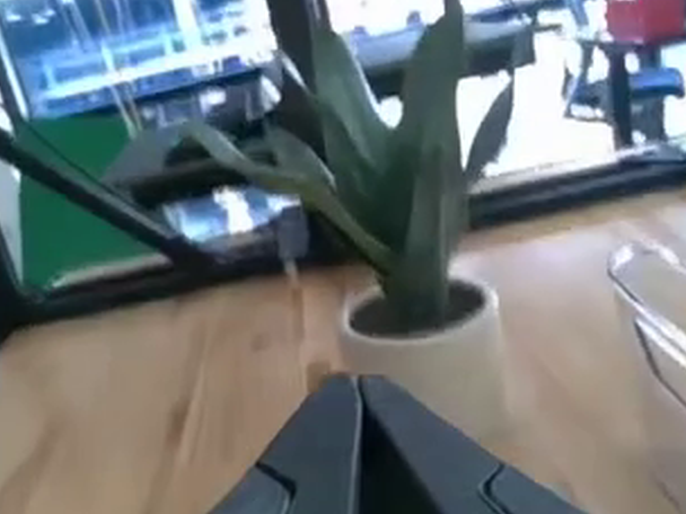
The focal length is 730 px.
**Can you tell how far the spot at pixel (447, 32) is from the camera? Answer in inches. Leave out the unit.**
13

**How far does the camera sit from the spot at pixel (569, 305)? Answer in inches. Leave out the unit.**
22

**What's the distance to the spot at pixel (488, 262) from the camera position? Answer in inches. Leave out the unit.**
27

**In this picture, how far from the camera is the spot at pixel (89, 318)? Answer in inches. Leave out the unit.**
31

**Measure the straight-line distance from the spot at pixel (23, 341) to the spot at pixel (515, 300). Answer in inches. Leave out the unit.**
20

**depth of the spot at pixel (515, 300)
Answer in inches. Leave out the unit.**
24

